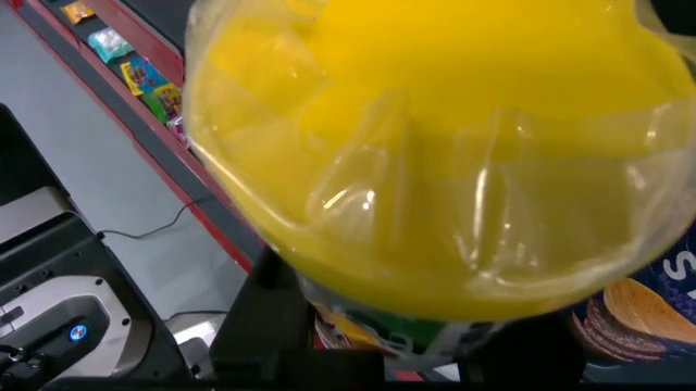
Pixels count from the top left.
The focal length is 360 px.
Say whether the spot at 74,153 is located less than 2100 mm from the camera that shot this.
yes
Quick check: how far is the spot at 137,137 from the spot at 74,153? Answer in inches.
11.2 in
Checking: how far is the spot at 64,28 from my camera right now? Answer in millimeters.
1071 mm
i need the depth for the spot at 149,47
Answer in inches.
17.0 in
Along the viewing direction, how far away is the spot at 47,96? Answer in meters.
1.531 m
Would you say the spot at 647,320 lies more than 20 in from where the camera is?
no
